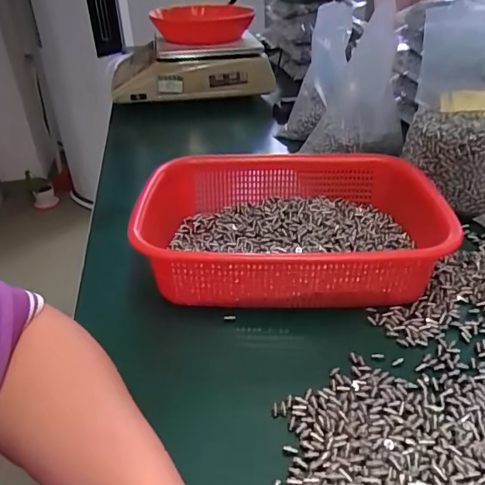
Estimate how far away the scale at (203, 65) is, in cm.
107.1
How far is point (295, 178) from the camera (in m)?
0.44
